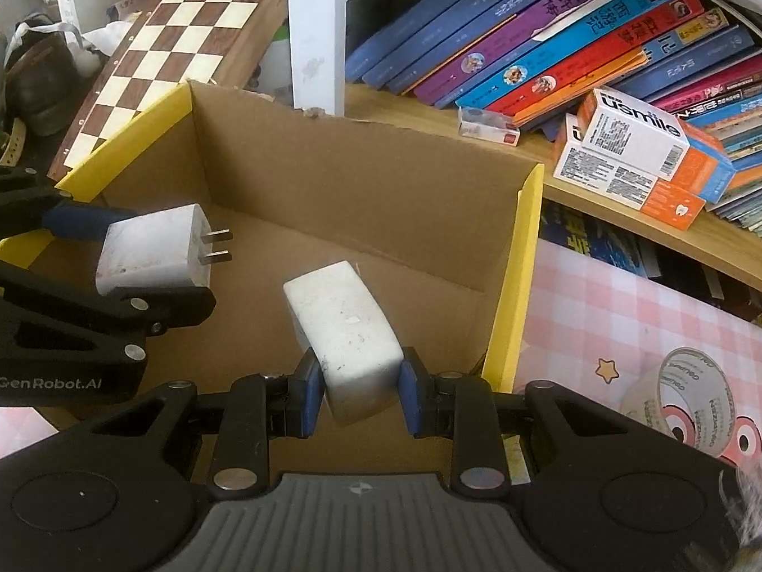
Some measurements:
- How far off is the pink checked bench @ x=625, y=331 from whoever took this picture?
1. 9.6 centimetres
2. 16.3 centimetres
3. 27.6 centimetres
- 3. 27.6 centimetres
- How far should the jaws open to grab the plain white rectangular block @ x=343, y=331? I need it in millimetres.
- 26 millimetres
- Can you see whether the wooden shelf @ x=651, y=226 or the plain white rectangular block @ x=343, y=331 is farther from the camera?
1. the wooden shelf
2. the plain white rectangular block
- 1. the wooden shelf
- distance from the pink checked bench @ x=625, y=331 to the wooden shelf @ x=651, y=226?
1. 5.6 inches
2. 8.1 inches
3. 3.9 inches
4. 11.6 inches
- 3. 3.9 inches
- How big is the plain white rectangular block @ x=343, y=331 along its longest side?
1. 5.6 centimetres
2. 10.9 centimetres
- 1. 5.6 centimetres
